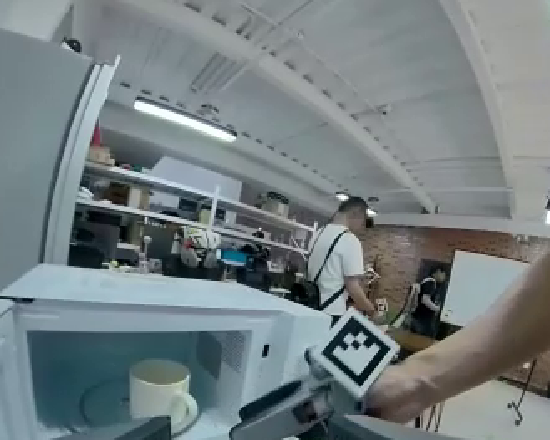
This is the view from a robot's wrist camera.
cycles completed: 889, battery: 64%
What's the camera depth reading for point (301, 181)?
5.17 metres
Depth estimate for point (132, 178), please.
3.13 metres
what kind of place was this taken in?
it's an indoor workshop-like room with shelves, a brick wall and a white beamed ceiling.
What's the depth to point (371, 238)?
5.26 metres
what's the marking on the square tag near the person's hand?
it's a blocky black and white pattern with a black border, like a fiducial marker.
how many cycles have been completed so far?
889 cycles
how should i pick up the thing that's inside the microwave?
grip it by its handle and keep it upright in case there's something in it.
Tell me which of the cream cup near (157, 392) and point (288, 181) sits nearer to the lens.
The cream cup near (157, 392)
